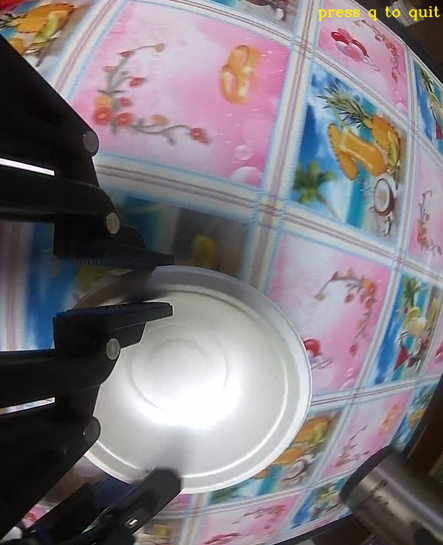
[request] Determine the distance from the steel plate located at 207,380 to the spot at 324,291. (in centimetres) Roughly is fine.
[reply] 11 centimetres
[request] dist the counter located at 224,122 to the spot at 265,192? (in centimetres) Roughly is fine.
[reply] 5 centimetres
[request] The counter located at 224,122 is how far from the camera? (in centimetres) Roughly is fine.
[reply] 15 centimetres
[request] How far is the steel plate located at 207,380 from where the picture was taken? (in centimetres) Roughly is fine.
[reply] 14 centimetres
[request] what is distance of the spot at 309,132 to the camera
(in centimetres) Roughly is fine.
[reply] 17 centimetres
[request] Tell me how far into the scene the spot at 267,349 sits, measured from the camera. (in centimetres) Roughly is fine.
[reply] 13 centimetres
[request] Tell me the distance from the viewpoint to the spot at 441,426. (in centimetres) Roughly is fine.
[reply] 68 centimetres
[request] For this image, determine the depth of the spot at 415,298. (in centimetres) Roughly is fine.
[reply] 24 centimetres
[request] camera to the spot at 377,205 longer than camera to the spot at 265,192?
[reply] yes
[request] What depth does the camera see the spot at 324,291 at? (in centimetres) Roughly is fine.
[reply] 19 centimetres
